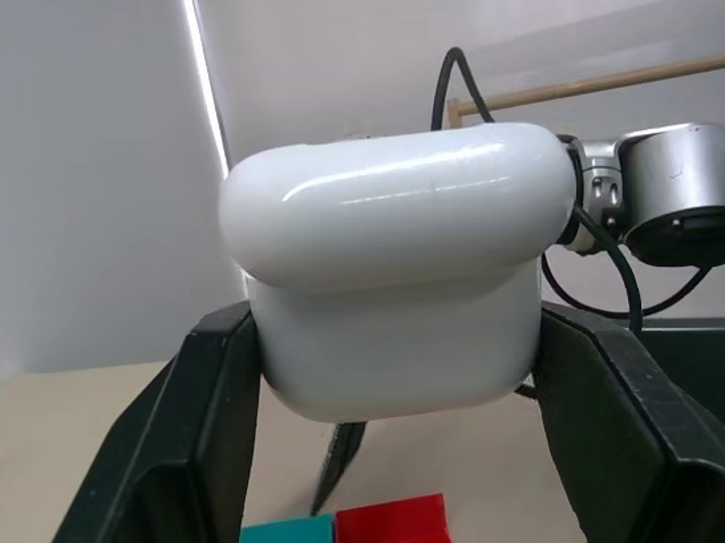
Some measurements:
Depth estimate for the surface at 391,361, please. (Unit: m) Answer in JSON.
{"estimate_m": 0.090}
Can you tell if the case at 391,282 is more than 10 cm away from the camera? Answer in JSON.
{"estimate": false}
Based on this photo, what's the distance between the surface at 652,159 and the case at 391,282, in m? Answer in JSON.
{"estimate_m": 0.266}
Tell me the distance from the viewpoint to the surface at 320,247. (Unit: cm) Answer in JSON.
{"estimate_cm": 7.3}
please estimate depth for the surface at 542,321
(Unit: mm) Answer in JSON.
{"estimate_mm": 96}
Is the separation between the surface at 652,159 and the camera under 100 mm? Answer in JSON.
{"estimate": false}
